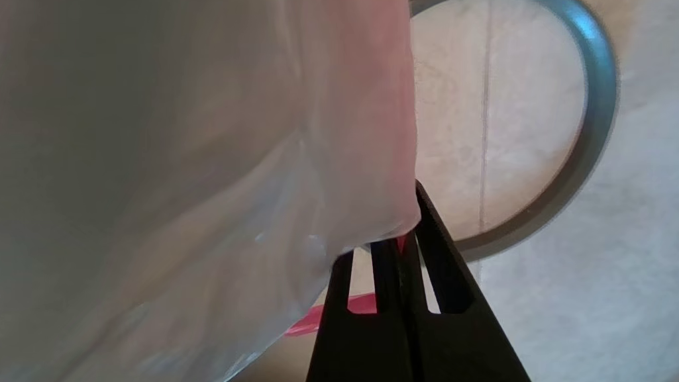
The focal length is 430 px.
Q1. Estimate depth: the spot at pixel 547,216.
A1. 40.3 cm

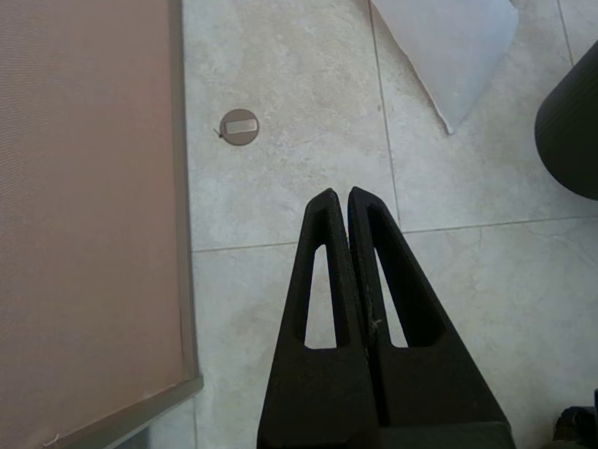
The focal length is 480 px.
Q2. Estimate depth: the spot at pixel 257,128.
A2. 70.6 cm

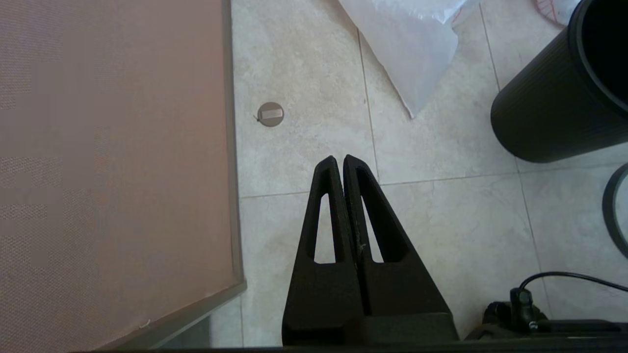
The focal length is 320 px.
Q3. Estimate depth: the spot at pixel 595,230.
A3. 66.1 cm

